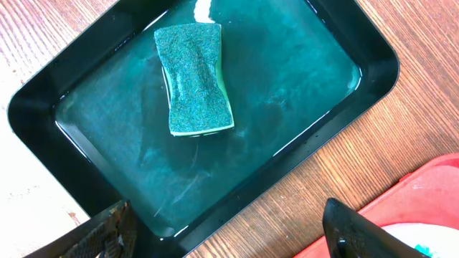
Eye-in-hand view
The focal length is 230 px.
<question>When the black tray located at (74, 165) is dragged toward the photo's centre, which side of it trails, left or right?
A. right
B. left</question>
<answer>B</answer>
<question>If arms enter from the left and right edges of the photo and the nearer arm always does the grasp, should the left arm take the black tray located at (74, 165)?
A. no
B. yes</question>
<answer>B</answer>
